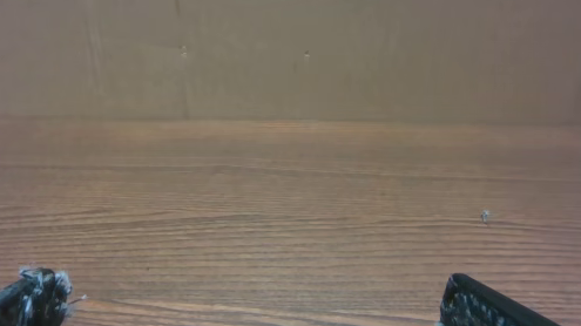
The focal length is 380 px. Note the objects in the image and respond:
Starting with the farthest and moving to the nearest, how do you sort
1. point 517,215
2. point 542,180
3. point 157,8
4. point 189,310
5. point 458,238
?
point 157,8, point 542,180, point 517,215, point 458,238, point 189,310

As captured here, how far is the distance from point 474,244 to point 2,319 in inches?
15.47

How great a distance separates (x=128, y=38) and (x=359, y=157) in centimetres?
39.5

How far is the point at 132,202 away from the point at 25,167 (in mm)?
191

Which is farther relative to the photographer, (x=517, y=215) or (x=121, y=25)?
(x=121, y=25)

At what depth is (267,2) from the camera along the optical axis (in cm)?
54.6

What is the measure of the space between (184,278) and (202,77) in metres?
0.36

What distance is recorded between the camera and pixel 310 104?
0.62 metres

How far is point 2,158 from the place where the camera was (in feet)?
1.66

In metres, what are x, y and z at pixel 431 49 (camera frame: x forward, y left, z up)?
(0.579, -0.208, 0.169)

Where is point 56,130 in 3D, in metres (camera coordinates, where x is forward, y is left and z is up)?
(0.588, 0.382, 0.053)

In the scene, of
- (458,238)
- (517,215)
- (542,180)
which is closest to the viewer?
(458,238)

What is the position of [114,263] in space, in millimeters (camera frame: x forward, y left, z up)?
(345, 165, -94)

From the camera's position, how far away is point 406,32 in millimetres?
567

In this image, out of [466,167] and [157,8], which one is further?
[157,8]

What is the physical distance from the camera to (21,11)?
547mm

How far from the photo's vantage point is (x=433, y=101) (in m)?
0.62

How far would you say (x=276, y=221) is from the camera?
0.41m

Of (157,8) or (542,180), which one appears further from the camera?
(157,8)

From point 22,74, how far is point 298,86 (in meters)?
0.46

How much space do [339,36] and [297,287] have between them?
1.266 ft

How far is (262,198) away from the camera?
439 millimetres

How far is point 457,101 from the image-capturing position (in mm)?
617
